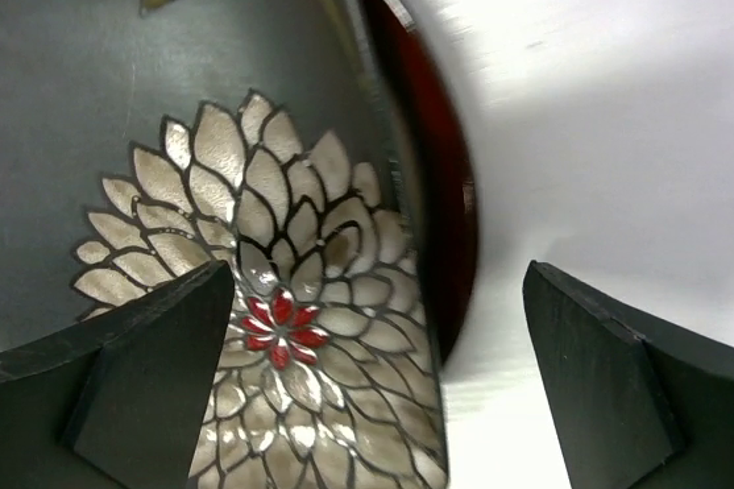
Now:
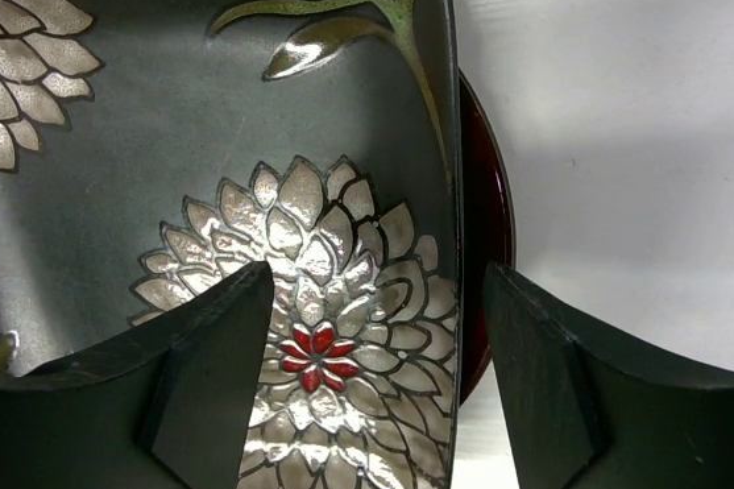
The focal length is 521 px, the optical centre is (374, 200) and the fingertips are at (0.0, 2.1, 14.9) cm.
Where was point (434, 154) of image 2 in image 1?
[340, 57]
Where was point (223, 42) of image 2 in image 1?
out of view
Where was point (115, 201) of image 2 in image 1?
[28, 191]
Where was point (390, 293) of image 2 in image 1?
[340, 242]
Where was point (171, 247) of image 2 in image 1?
[99, 232]
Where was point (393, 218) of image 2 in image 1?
[323, 151]
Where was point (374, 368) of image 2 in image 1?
[344, 332]
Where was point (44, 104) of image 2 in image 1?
out of view
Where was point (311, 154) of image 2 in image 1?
[217, 94]
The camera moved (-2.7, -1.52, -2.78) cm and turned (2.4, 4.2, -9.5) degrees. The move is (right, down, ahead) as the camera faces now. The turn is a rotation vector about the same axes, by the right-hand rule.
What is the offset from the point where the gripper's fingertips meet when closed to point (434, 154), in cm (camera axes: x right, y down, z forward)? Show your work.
Same point in image 1: (340, 57)
Lens distortion: small
Without the rotation = (340, 57) rotated by (-2.4, -4.2, 9.5) degrees = (324, 73)
Disparity in x = 324 − 434 = -110 px
Pixels from centre = 324 − 374 = -50 px
Depth = (focal length × move right − pixels from centre × move ahead) ÷ disparity = (521 × (-2.7) − (-50) × (-2.78)) ÷ (-110) = (-1406.7 − 139) ÷ (-110) = -1545.7 ÷ (-110) = 14.1 cm
Right of the camera = (x − centre x) × depth ÷ focal length = (434 − 374) × 14.1 ÷ 521 = 1.6 cm
Down from the camera = (y − centre y) × depth ÷ focal length = (154 − 200) × 14.1 ÷ 521 = -1.2 cm
Offset = (right, down, depth) − fingertips = (1.6, -1.2, 14.1) − (0.0, 2.1, 14.9) = (1.6, -3.3, -0.8) cm
Between the fingers? no
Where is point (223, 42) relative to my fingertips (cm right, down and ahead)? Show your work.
Same point in image 1: out of view, so can't triangulate
Depth by eye ≈ 15.6 cm
Right of the camera = (x − centre x) × depth ÷ focal length = (223 − 374) × 15.6 ÷ 521 = -4.5 cm
Down from the camera = (y − centre y) × depth ÷ focal length = (42 − 200) × 15.6 ÷ 521 = -4.7 cm
Offset = (right, down, depth) − fingertips = (-4.5, -4.7, 15.6) − (0.0, 2.1, 14.9) = (-4.5, -6.8, 0.7) cm
Between the fingers? no
